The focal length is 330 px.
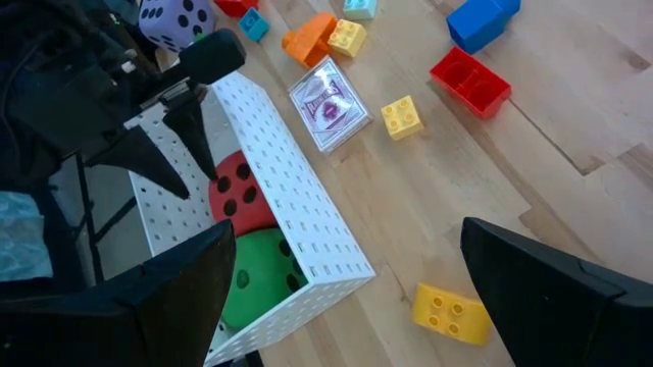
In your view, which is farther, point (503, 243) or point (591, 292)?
point (503, 243)

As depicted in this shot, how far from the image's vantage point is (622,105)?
25.5 centimetres

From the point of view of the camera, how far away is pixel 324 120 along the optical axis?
1.210ft

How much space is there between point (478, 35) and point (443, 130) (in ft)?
0.29

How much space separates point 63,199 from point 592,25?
302.2 cm

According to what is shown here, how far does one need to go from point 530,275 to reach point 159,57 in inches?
26.28

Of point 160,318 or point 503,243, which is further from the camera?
point 503,243

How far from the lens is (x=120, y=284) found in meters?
0.07

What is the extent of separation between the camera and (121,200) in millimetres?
2084

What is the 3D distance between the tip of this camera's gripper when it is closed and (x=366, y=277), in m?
0.22

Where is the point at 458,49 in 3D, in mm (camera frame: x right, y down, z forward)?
(117, -116, 290)

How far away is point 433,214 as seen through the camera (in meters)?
0.31

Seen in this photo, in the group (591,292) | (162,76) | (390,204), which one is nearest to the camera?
(591,292)

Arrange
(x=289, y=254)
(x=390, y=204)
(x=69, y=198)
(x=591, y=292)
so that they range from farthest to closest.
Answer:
(x=69, y=198) → (x=390, y=204) → (x=289, y=254) → (x=591, y=292)

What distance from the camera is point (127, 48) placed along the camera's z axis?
0.741ft

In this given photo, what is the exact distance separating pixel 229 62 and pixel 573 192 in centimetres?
28.0

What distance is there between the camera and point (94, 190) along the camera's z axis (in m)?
2.27

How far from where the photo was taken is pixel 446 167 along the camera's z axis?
0.31m

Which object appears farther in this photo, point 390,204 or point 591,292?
point 390,204

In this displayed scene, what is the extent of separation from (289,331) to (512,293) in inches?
11.70

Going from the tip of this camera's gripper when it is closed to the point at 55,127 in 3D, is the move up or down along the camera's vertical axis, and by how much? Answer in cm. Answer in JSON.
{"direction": "up", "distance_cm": 4.8}

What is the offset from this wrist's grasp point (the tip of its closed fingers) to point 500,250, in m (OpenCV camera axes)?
(0.035, -0.001, -0.023)

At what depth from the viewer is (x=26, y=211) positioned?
2.13 meters

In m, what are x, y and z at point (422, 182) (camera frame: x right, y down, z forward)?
(0.095, 0.001, 0.321)

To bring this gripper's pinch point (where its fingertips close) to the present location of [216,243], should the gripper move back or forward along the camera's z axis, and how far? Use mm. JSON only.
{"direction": "back", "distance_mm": 20}

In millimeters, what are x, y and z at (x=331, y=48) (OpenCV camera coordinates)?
(7, -159, 394)

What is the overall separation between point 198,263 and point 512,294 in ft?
0.26
